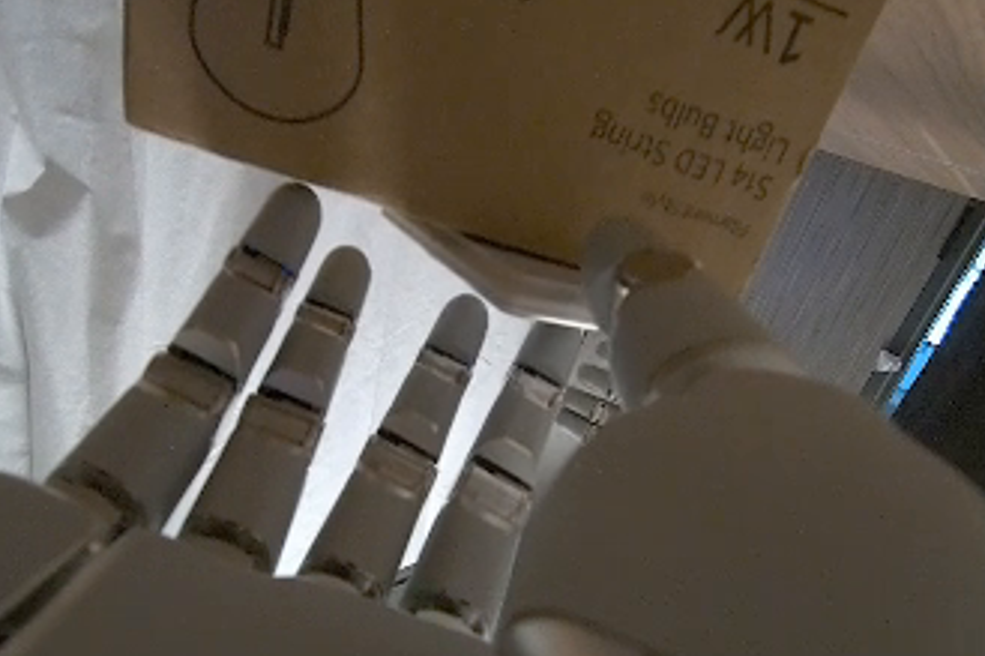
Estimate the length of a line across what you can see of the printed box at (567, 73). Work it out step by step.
Physical size: about 15.2 cm
Edge pixels: (130, 73), (848, 73)
Apparent size = 848 - 130 = 718 px
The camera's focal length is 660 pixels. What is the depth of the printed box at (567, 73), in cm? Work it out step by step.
Depth = focal length * physical size / apparent size = 660 * 15.2 / 718 = 14.0 cm
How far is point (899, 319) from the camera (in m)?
1.695
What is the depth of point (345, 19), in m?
0.133
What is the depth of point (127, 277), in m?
0.644
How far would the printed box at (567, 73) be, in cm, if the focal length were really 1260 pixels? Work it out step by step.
Depth = focal length * physical size / apparent size = 1260 * 15.2 / 718 = 26.7 cm
